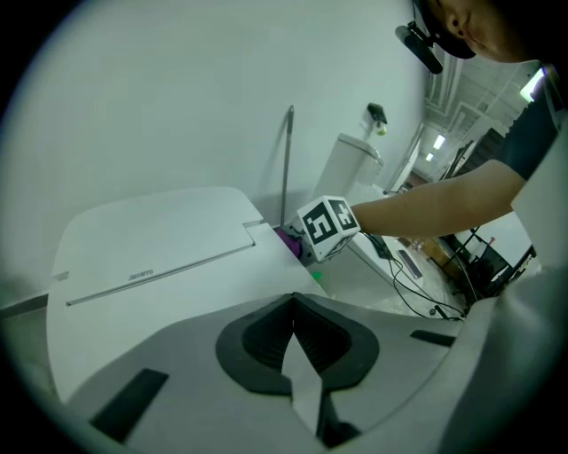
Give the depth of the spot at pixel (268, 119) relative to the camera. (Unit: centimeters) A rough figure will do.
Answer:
44
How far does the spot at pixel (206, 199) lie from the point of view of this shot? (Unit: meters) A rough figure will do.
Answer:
0.25
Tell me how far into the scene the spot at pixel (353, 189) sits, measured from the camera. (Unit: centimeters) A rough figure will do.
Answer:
45
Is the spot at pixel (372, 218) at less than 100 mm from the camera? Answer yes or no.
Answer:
No.
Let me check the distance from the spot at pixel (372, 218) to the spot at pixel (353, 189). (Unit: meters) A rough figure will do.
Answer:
0.27
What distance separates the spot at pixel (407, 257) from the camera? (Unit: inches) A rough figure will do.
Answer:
20
